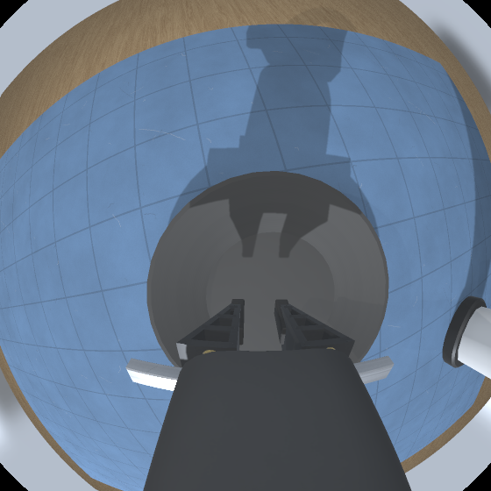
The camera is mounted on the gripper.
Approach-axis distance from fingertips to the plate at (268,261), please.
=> About 2.9 centimetres, forward only.
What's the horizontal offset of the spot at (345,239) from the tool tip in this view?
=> Maybe 5.7 centimetres to the right.
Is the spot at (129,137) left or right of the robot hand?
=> Looks like left.
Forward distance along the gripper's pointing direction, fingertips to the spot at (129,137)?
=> 6.0 centimetres or so.
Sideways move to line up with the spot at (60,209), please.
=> That's 18.6 centimetres to the left.
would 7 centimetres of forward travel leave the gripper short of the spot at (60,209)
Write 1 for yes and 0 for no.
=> 0
